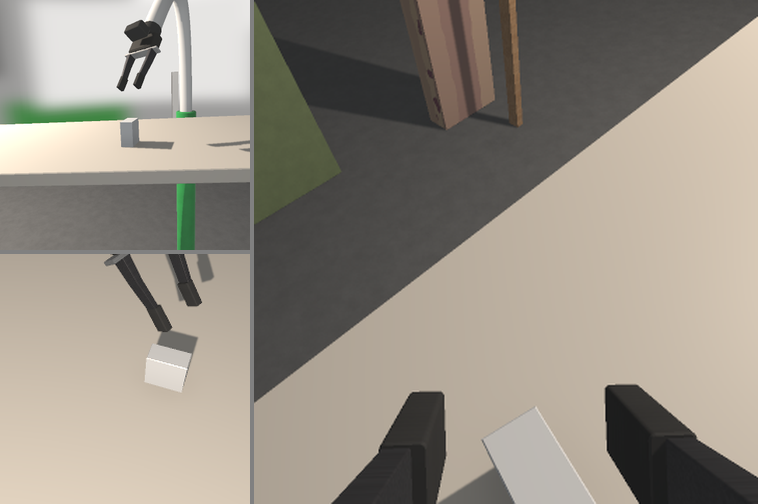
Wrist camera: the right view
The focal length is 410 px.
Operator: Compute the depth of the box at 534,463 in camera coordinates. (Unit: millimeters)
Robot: 203
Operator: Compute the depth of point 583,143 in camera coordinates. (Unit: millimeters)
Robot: 1718
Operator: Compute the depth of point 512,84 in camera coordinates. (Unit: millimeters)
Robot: 1672
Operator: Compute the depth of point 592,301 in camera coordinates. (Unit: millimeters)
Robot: 335
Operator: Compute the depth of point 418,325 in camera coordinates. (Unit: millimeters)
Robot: 333
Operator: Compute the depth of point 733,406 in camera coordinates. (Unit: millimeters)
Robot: 278
